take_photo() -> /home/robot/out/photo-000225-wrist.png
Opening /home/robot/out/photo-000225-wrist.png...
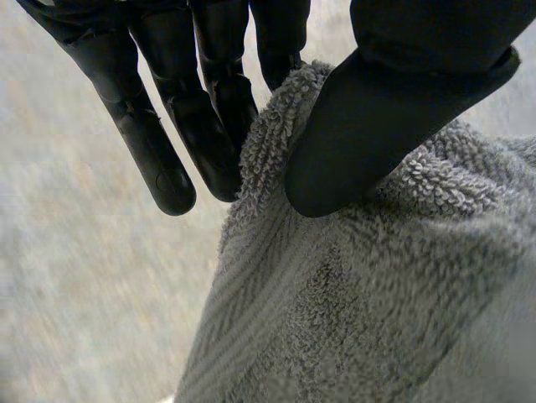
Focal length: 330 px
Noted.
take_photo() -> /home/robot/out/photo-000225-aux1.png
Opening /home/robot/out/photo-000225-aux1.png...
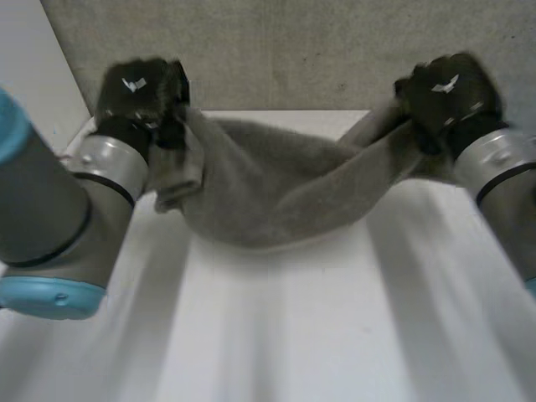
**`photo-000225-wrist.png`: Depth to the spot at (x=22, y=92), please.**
58.4 cm.

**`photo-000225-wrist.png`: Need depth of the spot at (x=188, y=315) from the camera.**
About 63.1 cm.

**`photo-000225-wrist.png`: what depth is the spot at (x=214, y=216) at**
Close to 64.9 cm.

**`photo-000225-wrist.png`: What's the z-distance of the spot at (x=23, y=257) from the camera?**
The spot at (x=23, y=257) sits about 57.5 cm away.

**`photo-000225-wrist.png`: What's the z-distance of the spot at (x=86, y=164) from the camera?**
Maybe 60.3 cm.

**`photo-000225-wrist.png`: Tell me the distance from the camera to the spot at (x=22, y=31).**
The camera is 58.7 cm from the spot at (x=22, y=31).

